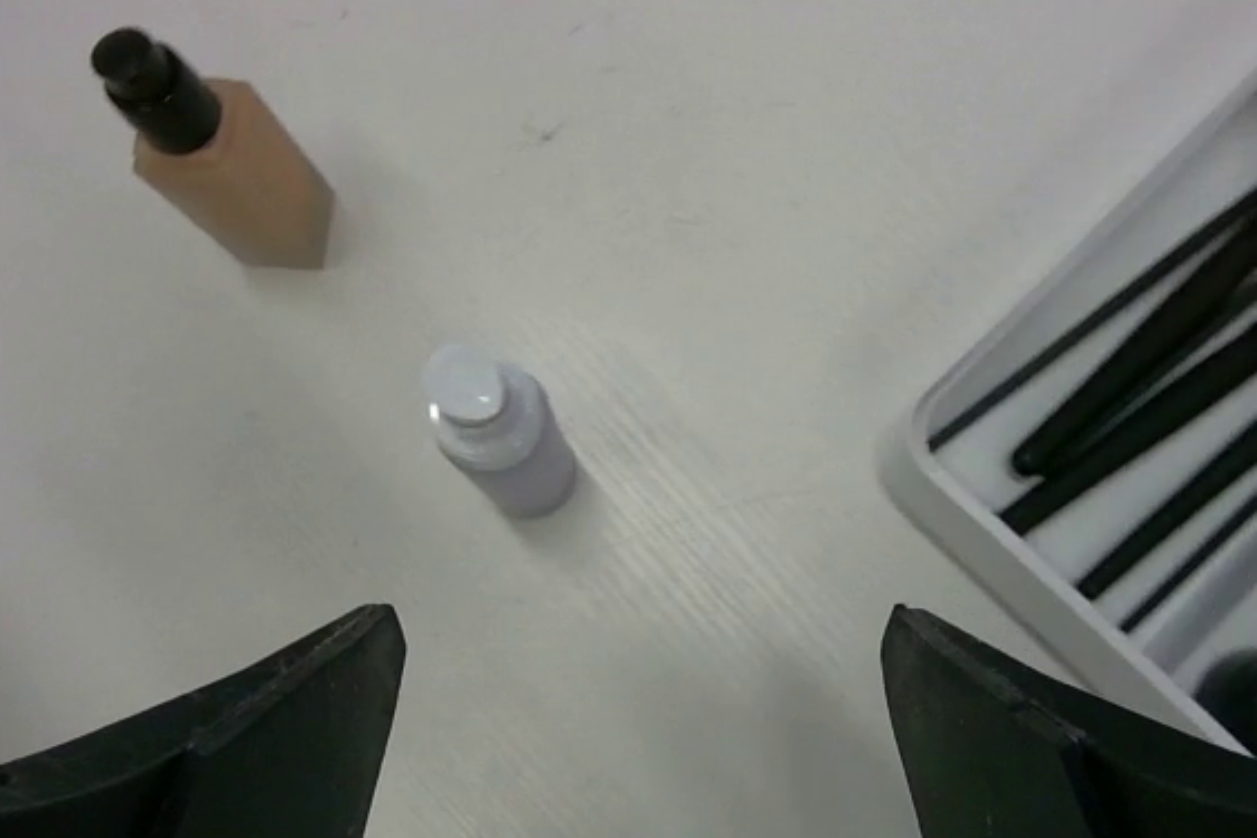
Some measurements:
If this photo were cut into a left photo and a right photo, which one, left or right, would the tan bottle located at (235, 177) mostly fit into? Left
Drawing a vertical line through the white bottle located at (500, 451), how many of the tan bottle located at (235, 177) and the white bottle located at (500, 451) lie strictly to its left in the picture: one or none? One
Which side edge of the frame is the tray located at (997, 540) closest to: right or left? Right
